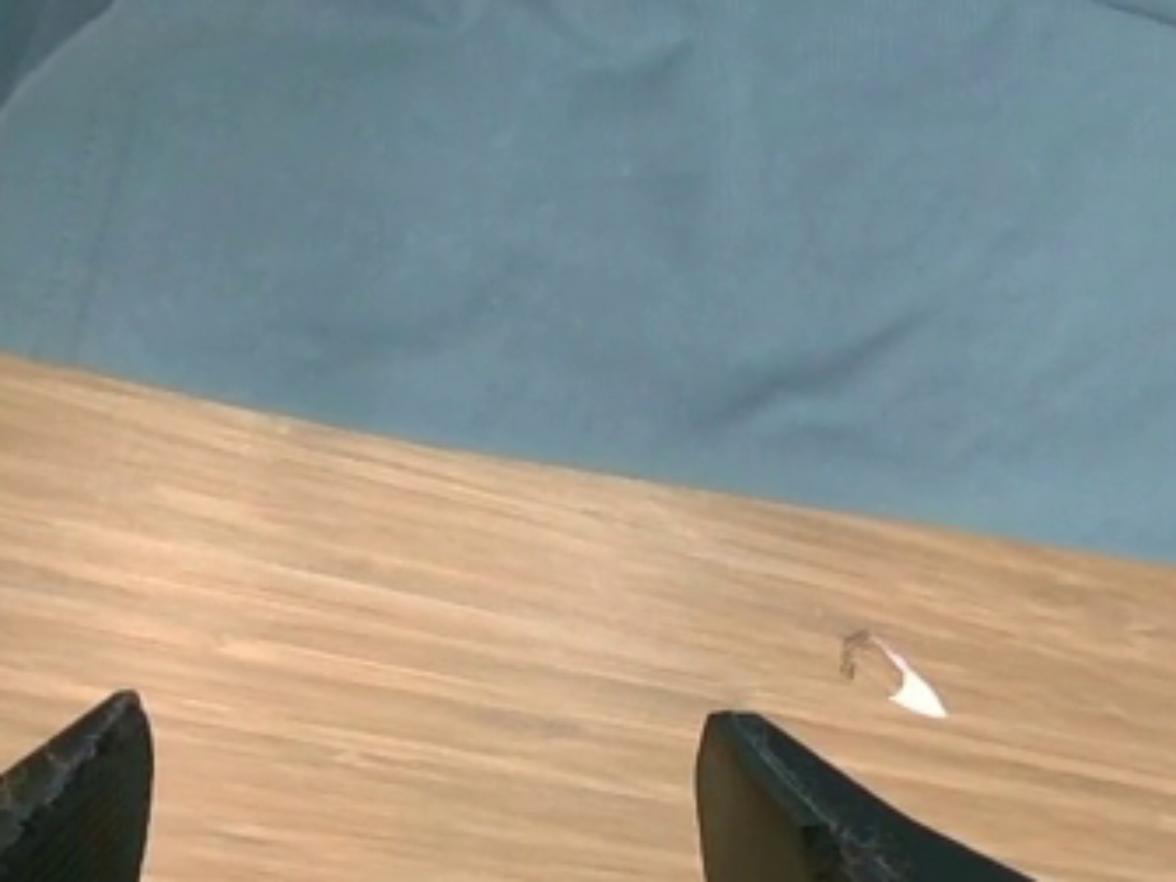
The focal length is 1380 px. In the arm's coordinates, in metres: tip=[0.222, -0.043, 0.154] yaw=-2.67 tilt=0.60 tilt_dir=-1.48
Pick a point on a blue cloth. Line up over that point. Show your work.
Blue cloth: pixel (964, 117)
Spot straight below the gripper: (266, 423)
Gap right in the picture ≈ 0.150 m
Gap up in the picture ≈ 0.061 m
Picture right, in the arm's axes = (cos(yaw), sin(yaw)) = (cos(-2.67), sin(-2.67)) = (-0.891, -0.454)
Picture up, in the arm's axes = (-sin(yaw), cos(yaw)) = (0.454, -0.891)
Move = gap right × picture right + gap up × picture up = 0.150 × (-0.891, -0.454) + 0.061 × (0.454, -0.891) = (-0.106, -0.122) m
New position = tip + move = (0.222, -0.043) + (-0.106, -0.122) = (0.116, -0.165) m
Distance to move = √((-0.106)² + (-0.122)²) = 0.162 m
Lined up before the move (within 0.02 m)? 0.162 ≥ 0.02, so no
